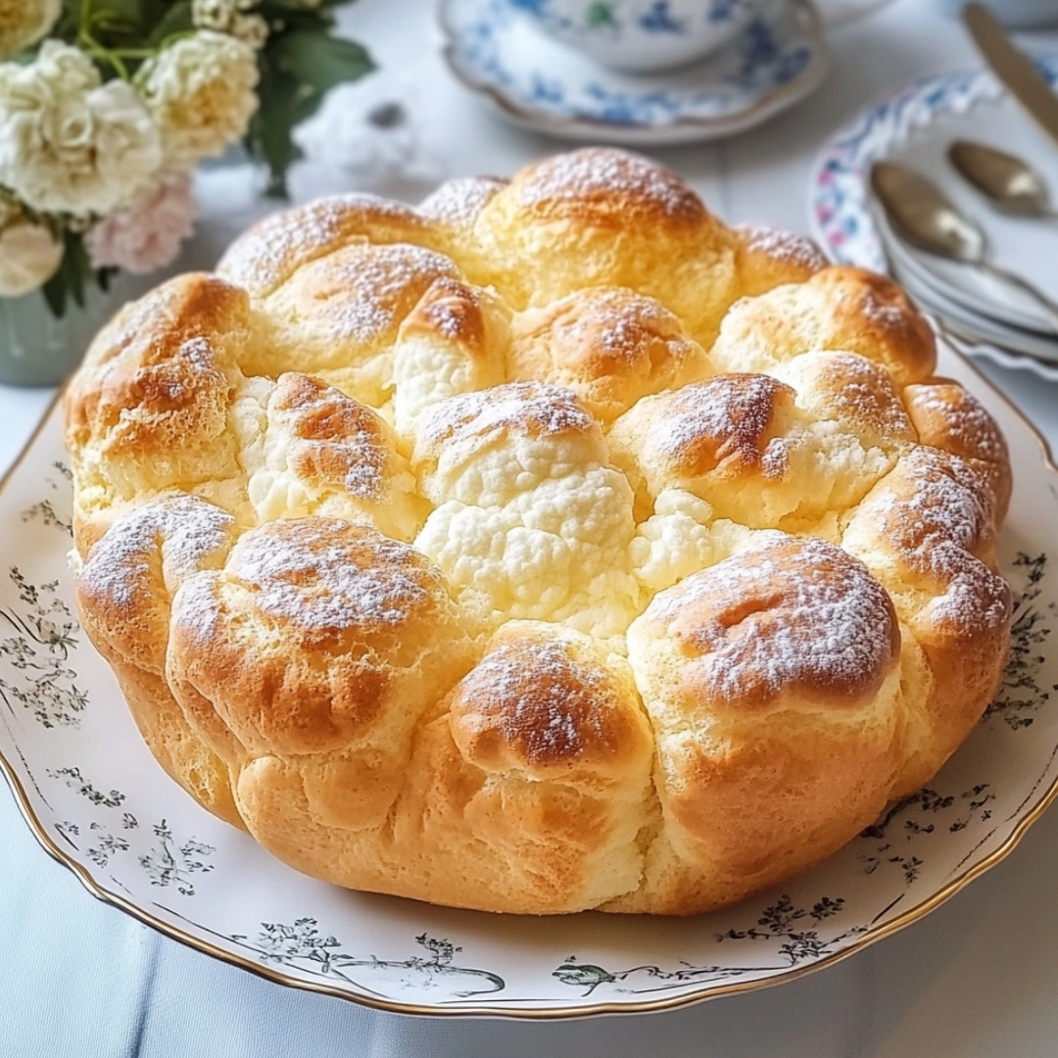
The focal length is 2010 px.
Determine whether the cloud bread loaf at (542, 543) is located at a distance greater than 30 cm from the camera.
Yes
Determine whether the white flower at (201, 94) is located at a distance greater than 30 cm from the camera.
Yes
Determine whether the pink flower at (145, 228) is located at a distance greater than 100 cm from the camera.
No
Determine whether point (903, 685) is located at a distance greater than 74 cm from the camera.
No
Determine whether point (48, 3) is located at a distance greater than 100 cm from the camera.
No
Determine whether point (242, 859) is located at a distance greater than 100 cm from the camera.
No
